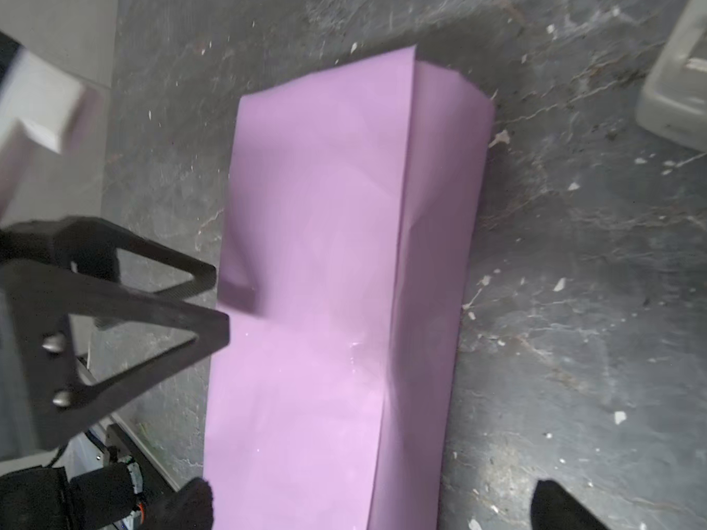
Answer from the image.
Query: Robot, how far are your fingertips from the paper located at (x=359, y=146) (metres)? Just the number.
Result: 0.12
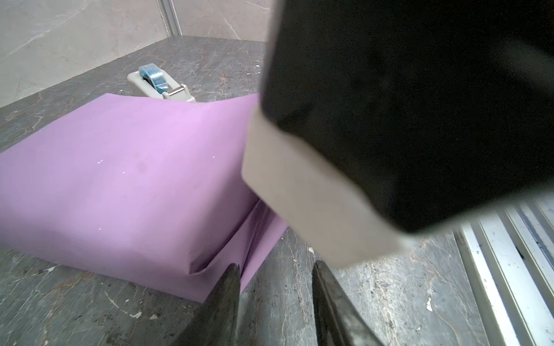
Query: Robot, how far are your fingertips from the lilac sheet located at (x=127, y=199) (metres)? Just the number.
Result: 0.09
